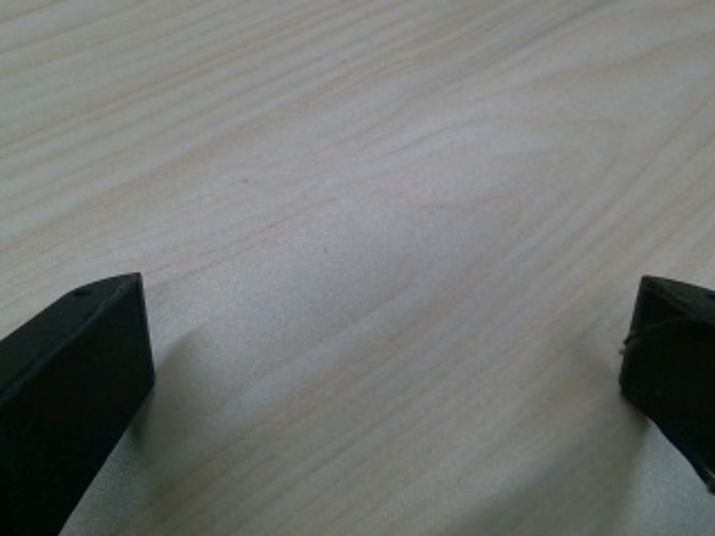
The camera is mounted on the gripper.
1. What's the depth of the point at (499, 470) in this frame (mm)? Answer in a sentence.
That's 93 mm.
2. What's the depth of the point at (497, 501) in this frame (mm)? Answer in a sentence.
That's 91 mm.
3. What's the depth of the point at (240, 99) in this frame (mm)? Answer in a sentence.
That's 132 mm.
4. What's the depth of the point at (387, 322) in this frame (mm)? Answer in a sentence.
That's 105 mm.
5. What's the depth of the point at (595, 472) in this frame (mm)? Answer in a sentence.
That's 93 mm.
